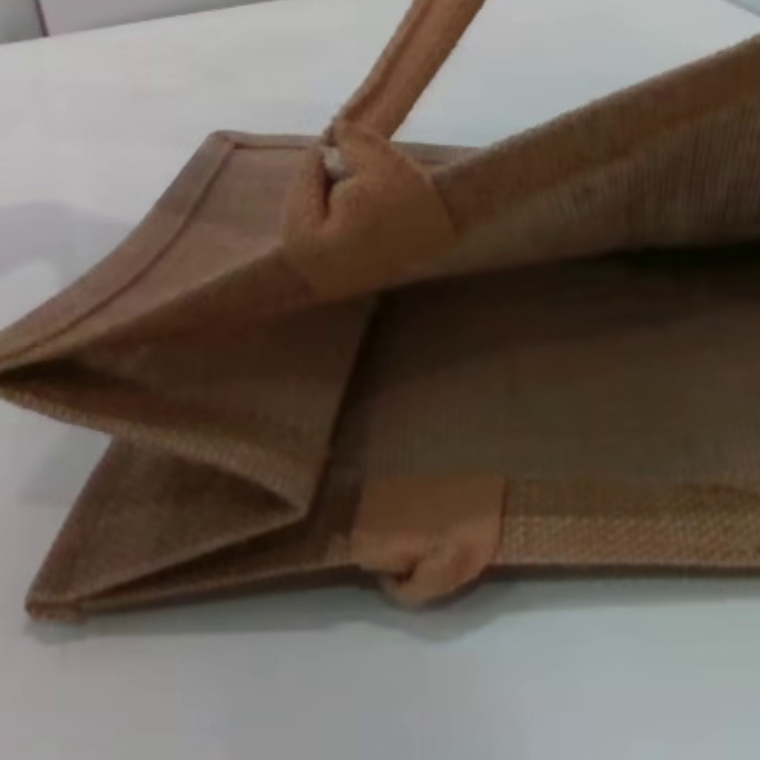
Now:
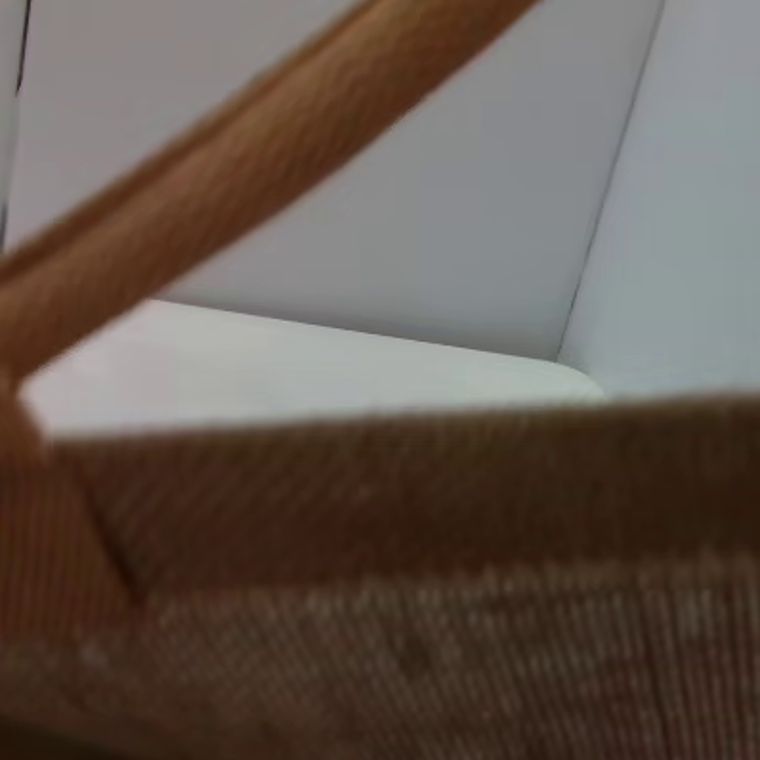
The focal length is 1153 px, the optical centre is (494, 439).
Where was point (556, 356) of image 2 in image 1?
out of view
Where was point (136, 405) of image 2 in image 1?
[202, 106]
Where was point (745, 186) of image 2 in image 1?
out of view
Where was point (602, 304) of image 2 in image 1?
out of view
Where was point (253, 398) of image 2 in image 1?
[301, 73]
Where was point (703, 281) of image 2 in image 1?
out of view
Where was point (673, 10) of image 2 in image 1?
out of view
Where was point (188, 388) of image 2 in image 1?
[242, 81]
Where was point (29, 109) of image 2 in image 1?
out of view
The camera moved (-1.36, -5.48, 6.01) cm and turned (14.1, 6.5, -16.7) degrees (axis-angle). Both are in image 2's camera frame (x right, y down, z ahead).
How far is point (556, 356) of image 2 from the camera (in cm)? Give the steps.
Match in image 1: out of view, so can't triangulate
Depth ≈ 87.4 cm
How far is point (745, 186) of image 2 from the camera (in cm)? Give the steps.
Match in image 1: out of view, so can't triangulate
Depth ≈ 68.5 cm
